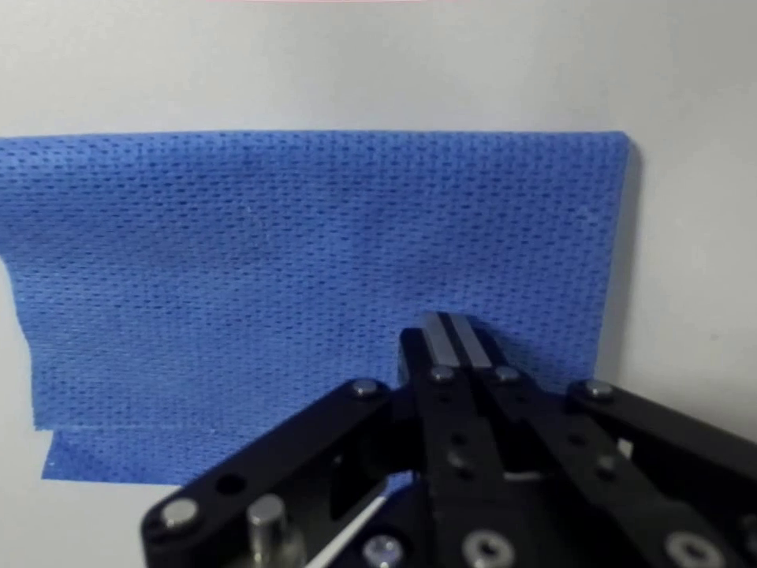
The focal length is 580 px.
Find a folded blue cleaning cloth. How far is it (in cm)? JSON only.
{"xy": [234, 293], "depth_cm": 18.0}
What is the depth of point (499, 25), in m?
0.155
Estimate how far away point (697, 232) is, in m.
0.174
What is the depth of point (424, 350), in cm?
15.0
